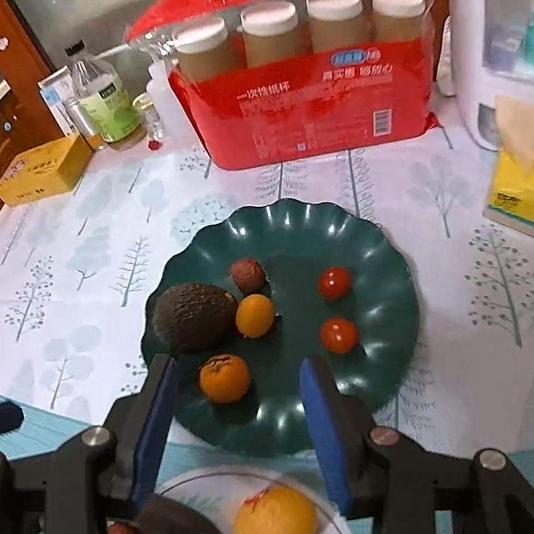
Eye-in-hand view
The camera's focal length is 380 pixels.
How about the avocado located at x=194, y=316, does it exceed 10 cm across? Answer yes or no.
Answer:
no
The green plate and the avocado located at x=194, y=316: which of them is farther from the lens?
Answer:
Checking the green plate against the avocado located at x=194, y=316, the farther from the camera turns out to be the green plate.
